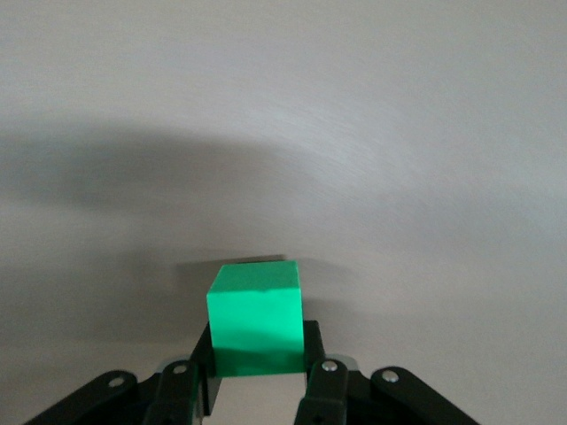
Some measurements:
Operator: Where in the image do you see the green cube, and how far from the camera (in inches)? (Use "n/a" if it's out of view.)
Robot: 257,326, 4.9 inches
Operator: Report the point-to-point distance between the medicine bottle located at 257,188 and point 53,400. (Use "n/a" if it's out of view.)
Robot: n/a
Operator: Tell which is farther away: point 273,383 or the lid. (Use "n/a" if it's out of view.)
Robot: n/a
